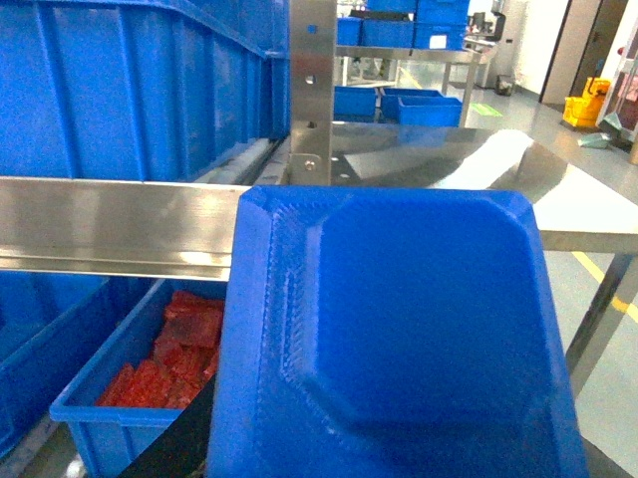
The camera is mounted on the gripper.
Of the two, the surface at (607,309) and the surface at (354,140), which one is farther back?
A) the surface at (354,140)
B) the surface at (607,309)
A) the surface at (354,140)
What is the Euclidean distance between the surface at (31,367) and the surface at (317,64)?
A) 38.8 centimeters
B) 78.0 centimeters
B) 78.0 centimeters
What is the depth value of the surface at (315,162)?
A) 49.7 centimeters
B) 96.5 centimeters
A) 49.7 centimeters
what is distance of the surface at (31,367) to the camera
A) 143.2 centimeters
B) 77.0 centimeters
B) 77.0 centimeters
